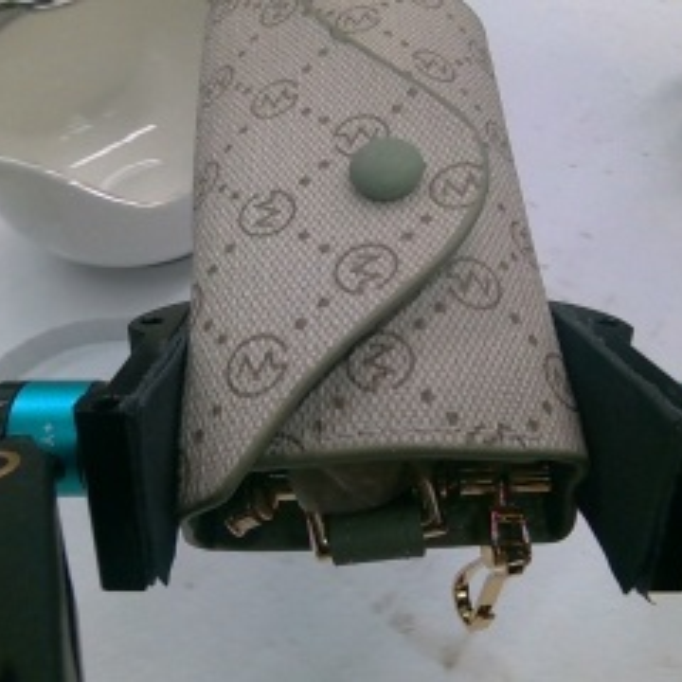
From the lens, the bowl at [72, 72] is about 28.9 cm away.
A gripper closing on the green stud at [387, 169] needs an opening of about 1.1 cm.
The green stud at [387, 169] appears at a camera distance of 8.9 cm.
